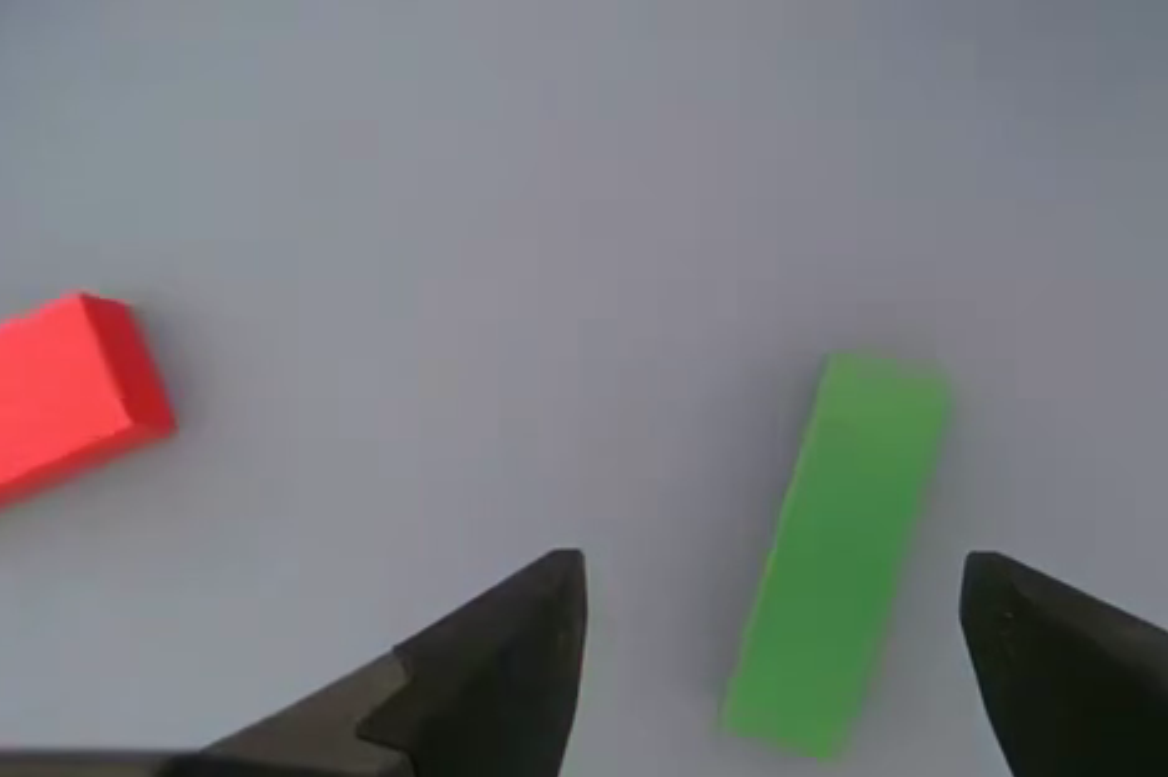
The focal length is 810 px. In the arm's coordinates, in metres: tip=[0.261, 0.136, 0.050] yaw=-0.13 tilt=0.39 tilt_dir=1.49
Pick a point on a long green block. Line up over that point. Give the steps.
Long green block: pixel (840, 549)
Where the gripper would land: (763, 567)
Error right in the image: about 0.014 m
Error up in the image: about 0.004 m
Image right, in the arm's axes = (cos(yaw), sin(yaw)) = (cos(-0.13), sin(-0.13)) = (0.992, -0.130)
Image up, in the arm's axes = (-sin(yaw), cos(yaw)) = (0.130, 0.992)
Move = error right * image right + error up * image up = 0.014 * (0.992, -0.130) + 0.004 * (0.130, 0.992) = (0.014, 0.002) m
New position = tip + move = (0.261, 0.136) + (0.014, 0.002) = (0.275, 0.138) m
Distance to move = sqrt(0.014^2 + 0.002^2) = 0.014 m
Lined up before the move (within 0.02 m)? 0.014 < 0.02, so yes
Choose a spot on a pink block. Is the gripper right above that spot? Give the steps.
Pink block: pixel (26, 412)
Where the gripper would land: (763, 567)
Error right in the image: about -0.143 m
Error up in the image: about 0.031 m
Image right, in the arm's axes = (cos(yaw), sin(yaw)) = (cos(-0.13), sin(-0.13)) = (0.992, -0.130)
Image up, in the arm's axes = (-sin(yaw), cos(yaw)) = (0.130, 0.992)
Move = error right * image right + error up * image up = -0.143 * (0.992, -0.130) + 0.031 * (0.130, 0.992) = (-0.138, 0.049) m
New position = tip + move = (0.261, 0.136) + (-0.138, 0.049) = (0.123, 0.185) m
Distance to move = sqrt((-0.138)^2 + 0.049^2) = 0.146 m
Lined up (within 0.02 m)? 0.146 >= 0.02, so no
